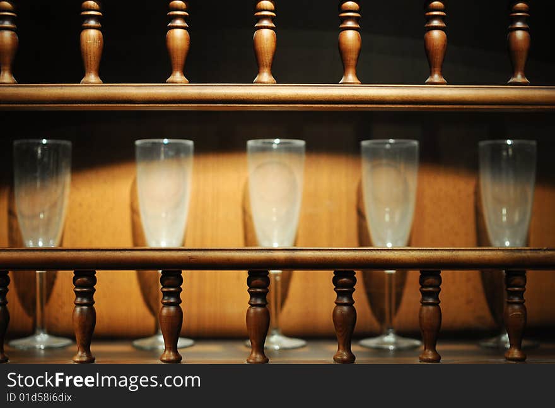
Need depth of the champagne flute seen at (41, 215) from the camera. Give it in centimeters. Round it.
It's about 95 centimeters away.
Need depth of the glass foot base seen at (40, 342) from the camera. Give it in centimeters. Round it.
It's about 100 centimeters away.
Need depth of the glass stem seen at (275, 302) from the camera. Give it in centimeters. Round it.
It's about 100 centimeters away.
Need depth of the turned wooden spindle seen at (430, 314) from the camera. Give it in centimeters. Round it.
It's about 92 centimeters away.
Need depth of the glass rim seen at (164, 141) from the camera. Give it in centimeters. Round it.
It's about 94 centimeters away.
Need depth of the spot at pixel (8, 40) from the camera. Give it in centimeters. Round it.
It's about 93 centimeters away.
